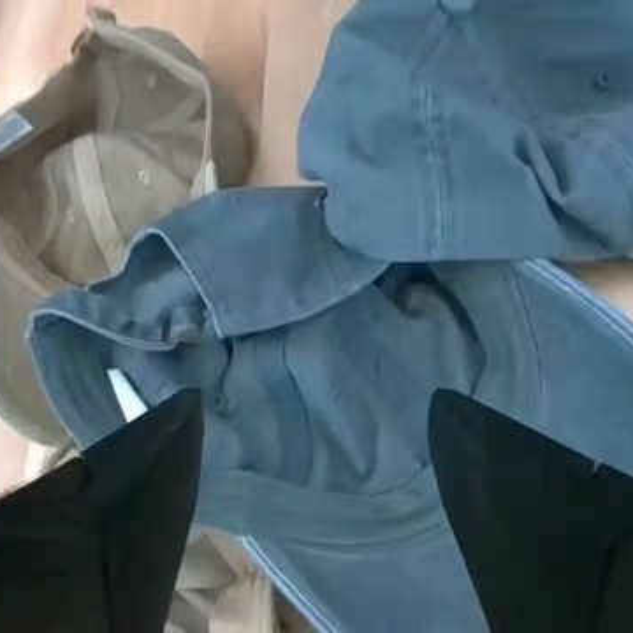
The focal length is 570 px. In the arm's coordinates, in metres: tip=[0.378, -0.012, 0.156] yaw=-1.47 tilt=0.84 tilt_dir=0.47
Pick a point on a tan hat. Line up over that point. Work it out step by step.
Tan hat: pixel (122, 143)
Going straight down, the gripper lands at: (417, 503)
Offset right in the picture ≈ -0.155 m
Offset up in the picture ≈ 0.220 m
Picture right, in the arm's axes = (cos(yaw), sin(yaw)) = (cos(-1.47), sin(-1.47)) = (0.101, -0.995)
Picture up, in the arm's axes = (-sin(yaw), cos(yaw)) = (0.995, 0.101)
Move = offset right × picture right + offset up × picture up = -0.155 × (0.101, -0.995) + 0.220 × (0.995, 0.101) = (0.203, 0.176) m
Goal = tip + move = (0.378, -0.012) + (0.203, 0.176) = (0.581, 0.164) m
Length of the move = √(0.203² + 0.176²) = 0.269 m
Lined up to begin with (within 0.02 m)? 0.269 ≥ 0.02, so no
